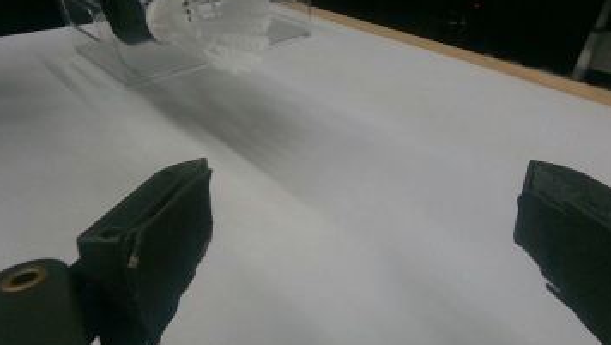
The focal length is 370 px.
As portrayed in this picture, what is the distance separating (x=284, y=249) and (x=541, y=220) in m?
0.147

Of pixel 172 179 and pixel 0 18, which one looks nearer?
pixel 172 179

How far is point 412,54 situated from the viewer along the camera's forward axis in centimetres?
44.5

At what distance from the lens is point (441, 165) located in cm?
27.0

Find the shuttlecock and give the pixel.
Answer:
[213, 6]

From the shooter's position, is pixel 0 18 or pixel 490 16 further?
pixel 490 16

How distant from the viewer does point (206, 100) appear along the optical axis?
0.350m

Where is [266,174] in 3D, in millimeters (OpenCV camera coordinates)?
(-27, 1, 263)

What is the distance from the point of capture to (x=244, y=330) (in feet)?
0.568

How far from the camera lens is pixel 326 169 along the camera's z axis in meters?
0.267

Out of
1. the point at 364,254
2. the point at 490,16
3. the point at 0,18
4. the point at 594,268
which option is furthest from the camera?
the point at 490,16

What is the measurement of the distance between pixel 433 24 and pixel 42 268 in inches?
69.86

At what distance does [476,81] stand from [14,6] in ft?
1.964

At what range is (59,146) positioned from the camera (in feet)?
0.952

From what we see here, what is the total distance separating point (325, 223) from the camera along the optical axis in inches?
8.86

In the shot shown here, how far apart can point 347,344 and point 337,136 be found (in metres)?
0.171

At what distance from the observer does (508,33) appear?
4.792 feet

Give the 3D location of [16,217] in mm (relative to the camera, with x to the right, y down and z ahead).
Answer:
(-173, 27, 232)
